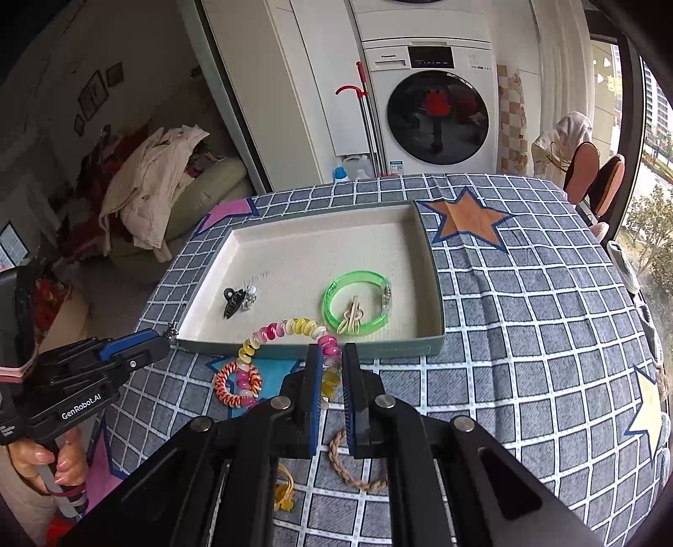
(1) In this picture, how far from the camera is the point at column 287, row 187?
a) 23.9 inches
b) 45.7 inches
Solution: b
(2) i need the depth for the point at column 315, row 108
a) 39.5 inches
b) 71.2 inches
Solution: a
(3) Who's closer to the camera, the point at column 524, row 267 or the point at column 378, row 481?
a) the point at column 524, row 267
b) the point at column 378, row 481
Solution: b
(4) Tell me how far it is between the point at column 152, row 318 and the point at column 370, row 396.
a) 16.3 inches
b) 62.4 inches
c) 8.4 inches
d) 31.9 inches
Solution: a
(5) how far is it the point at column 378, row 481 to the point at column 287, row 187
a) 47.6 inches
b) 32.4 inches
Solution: a
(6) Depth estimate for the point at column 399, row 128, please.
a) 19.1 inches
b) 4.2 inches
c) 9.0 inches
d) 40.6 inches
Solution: d
